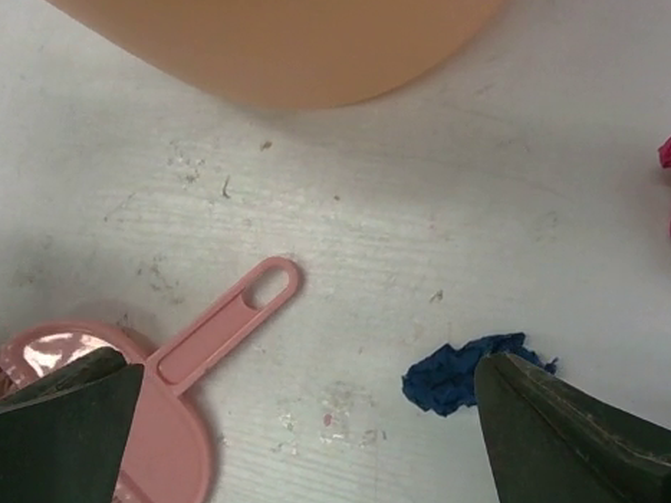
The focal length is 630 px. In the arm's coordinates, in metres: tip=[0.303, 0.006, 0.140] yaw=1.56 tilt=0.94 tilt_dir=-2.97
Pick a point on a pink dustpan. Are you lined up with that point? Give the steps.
Pink dustpan: at (165, 476)
Spot straight below the gripper: (380, 339)
Error right in the image ~ -0.104 m
Error up in the image ~ -0.067 m
Image right, in the arm's axes = (cos(yaw), sin(yaw)) = (cos(1.56), sin(1.56)) = (0.011, 1.000)
Image up, in the arm's axes = (-sin(yaw), cos(yaw)) = (-1.000, 0.011)
Move = error right * image right + error up * image up = -0.104 * (0.011, 1.000) + (-0.067) * (-1.000, 0.011) = (0.066, -0.105) m
Goal = tip + move = (0.303, 0.006) + (0.066, -0.105) = (0.369, -0.099) m
Length of the move = sqrt(0.066**2 + (-0.105)**2) = 0.124 m
Lined up (within 0.02 m)? 0.124 >= 0.02, so no
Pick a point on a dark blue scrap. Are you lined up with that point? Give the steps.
Dark blue scrap: at (436, 382)
Spot straight below the gripper: (380, 339)
Error right in the image ~ 0.025 m
Error up in the image ~ -0.018 m
Image right, in the arm's axes = (cos(yaw), sin(yaw)) = (cos(1.56), sin(1.56)) = (0.011, 1.000)
Image up, in the arm's axes = (-sin(yaw), cos(yaw)) = (-1.000, 0.011)
Move = error right * image right + error up * image up = 0.025 * (0.011, 1.000) + (-0.018) * (-1.000, 0.011) = (0.018, 0.025) m
Goal = tip + move = (0.303, 0.006) + (0.018, 0.025) = (0.321, 0.031) m
Length of the move = sqrt(0.018**2 + 0.025**2) = 0.031 m
Lined up (within 0.02 m)? 0.031 >= 0.02, so no
